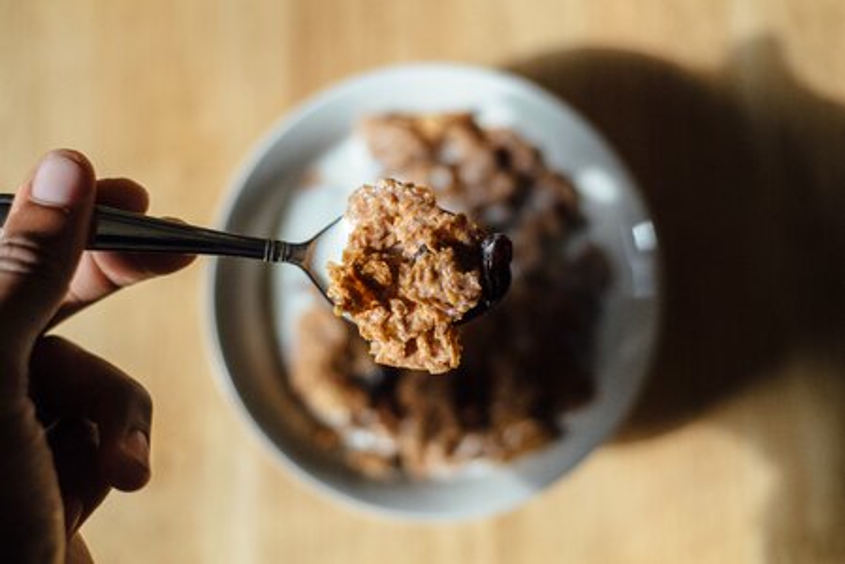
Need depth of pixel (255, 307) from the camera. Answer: 19.4 inches.
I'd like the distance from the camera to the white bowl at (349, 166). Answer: 19.3 inches.
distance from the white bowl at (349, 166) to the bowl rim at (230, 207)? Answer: 1.9 inches.
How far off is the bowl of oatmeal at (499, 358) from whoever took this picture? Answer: 18.9 inches.
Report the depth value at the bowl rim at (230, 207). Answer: 18.6 inches.
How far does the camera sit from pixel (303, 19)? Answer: 20.0 inches.
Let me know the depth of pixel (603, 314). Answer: 18.9 inches.
